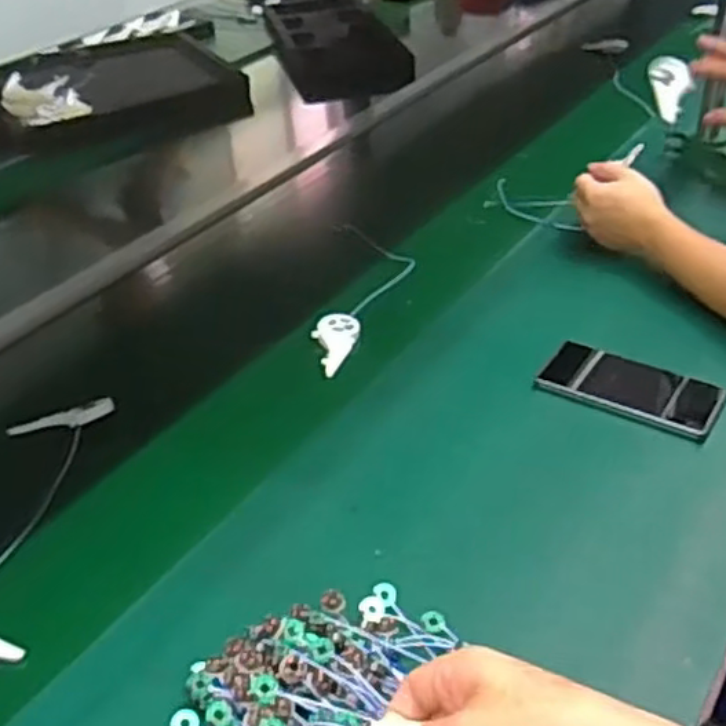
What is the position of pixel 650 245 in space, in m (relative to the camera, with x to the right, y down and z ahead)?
(0.318, -0.129, 0.951)

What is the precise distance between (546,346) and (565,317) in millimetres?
47

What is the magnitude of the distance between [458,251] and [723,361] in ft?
1.088

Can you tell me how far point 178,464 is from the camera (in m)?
0.811

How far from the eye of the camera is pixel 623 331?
2.871ft

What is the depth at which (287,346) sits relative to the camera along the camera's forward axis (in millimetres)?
935

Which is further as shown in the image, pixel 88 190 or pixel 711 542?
pixel 88 190

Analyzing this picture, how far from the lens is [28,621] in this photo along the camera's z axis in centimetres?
66.0

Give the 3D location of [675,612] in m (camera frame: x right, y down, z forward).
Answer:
(0.232, 0.185, 0.632)

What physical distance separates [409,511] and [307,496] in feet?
0.282

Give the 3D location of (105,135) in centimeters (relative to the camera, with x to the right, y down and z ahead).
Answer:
(-45.0, -39.7, 152.9)

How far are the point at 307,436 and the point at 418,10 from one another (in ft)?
5.486

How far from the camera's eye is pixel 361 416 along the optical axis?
33.48 inches

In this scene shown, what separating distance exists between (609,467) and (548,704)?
1.270ft

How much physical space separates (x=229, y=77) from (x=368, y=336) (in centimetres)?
89.9

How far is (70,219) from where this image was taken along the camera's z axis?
7.086 ft

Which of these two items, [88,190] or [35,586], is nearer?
[35,586]

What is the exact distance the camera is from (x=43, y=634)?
2.145ft

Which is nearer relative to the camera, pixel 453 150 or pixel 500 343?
pixel 500 343

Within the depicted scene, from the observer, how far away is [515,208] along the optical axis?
1.137m

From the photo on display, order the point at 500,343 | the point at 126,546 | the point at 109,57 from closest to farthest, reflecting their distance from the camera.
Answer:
1. the point at 126,546
2. the point at 500,343
3. the point at 109,57

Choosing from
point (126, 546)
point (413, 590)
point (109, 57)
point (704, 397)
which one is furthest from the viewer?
point (109, 57)

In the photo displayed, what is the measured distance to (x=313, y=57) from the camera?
1788 mm
